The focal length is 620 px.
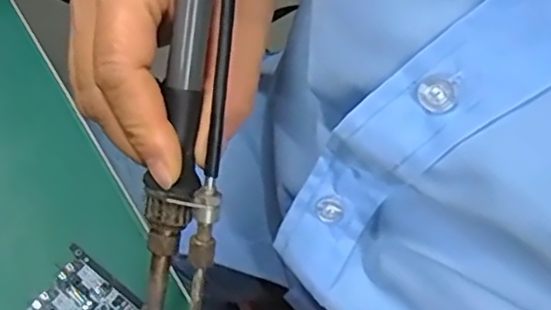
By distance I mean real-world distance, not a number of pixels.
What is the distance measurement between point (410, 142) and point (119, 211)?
0.450ft

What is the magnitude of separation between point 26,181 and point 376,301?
0.551 ft

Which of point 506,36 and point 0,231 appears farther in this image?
point 0,231

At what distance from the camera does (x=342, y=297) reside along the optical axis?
11.68 inches

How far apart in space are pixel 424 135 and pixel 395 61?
0.086ft

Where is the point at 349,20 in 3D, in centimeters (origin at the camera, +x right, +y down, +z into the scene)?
(2.5, -4.8, 22.7)

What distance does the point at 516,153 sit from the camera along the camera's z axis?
0.650ft

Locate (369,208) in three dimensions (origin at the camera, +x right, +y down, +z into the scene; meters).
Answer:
(0.037, 0.022, 0.281)

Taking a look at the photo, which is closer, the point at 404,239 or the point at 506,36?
the point at 506,36

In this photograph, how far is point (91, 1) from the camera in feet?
0.731

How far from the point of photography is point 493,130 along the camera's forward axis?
0.658 feet

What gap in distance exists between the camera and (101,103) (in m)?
0.229

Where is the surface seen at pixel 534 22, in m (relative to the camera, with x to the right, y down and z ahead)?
(0.073, -0.039, 0.195)

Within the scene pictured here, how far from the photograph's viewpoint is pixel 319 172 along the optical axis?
28.2 centimetres

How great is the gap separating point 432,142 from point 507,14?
0.146 feet

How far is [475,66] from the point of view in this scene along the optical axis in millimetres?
203

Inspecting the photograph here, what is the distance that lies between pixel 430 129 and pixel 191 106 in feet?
0.269

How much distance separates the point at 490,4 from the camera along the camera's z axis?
19.9 centimetres

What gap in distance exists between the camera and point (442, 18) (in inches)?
8.13

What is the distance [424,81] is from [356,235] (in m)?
0.098
